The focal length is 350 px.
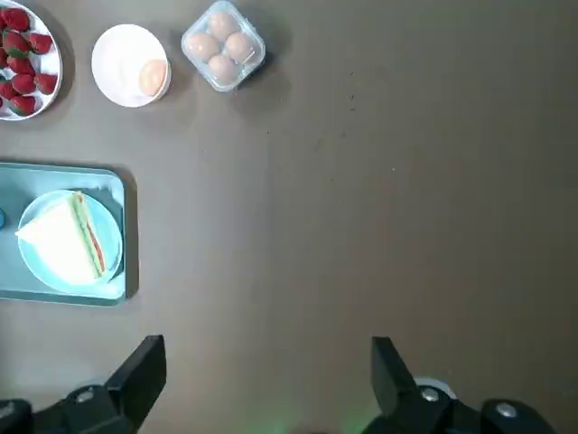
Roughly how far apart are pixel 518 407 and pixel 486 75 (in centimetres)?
58.4

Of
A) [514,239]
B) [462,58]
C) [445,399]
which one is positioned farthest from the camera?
[514,239]

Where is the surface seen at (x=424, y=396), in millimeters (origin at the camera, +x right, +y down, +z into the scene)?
(38, 51, 99)

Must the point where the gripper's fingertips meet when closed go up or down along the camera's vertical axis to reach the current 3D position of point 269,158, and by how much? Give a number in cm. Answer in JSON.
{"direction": "up", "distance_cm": 15.4}

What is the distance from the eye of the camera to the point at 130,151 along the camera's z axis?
1.947 ft

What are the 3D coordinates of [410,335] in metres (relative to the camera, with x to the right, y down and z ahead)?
(0.218, 0.213, 0.631)

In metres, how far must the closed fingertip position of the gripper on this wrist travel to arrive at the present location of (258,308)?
0.494

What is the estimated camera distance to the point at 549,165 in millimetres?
565

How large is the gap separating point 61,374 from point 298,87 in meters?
0.702

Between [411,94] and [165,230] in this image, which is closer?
[411,94]

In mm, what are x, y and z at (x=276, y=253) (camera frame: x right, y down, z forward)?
(-23, 61, 614)

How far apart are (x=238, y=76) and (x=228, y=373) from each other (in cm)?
52.9

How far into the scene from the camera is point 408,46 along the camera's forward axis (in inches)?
21.36

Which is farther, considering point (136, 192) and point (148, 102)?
point (136, 192)

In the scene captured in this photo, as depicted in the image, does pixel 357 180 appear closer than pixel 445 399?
No

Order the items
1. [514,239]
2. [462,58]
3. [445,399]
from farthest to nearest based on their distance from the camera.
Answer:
[514,239] > [462,58] > [445,399]

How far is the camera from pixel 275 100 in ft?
1.861

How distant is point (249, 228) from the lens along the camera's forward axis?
0.608 metres

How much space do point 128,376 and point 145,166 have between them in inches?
21.50

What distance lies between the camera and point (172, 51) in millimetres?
560

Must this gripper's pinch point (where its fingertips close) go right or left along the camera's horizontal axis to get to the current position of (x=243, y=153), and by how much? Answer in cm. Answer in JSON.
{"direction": "left", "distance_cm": 7.0}

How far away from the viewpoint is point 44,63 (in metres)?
0.566

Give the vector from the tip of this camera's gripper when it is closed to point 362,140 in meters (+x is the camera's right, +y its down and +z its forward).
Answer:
(0.127, -0.182, 0.417)

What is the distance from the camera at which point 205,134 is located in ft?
1.910

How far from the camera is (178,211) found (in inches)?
23.96

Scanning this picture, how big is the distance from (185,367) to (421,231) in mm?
502

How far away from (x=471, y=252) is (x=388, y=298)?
162 mm
